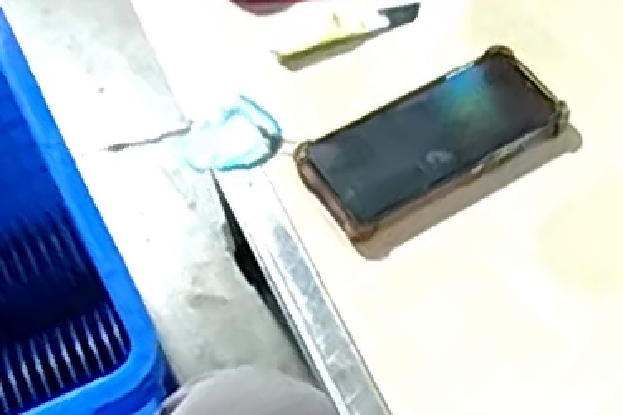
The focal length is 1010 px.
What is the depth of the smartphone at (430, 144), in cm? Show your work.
Opposite edges: (319, 200), (538, 81)
True span parallel to the image plane ≈ 15.5 cm
Span in pixels = √((538 - 319)² + (200 - 81)²) = 249 px
Depth = focal length × true span / span in pixels = 1010 × 15.5 / 249 = 62.9 cm
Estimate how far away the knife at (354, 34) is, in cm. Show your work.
Opposite edges: (273, 53), (420, 3)
True span parallel to the image plane ≈ 10.5 cm
Span in pixels = √((420 - 273)² + (53 - 3)²) = 155 px
Depth = focal length × true span / span in pixels = 1010 × 10.5 / 155 = 68.4 cm
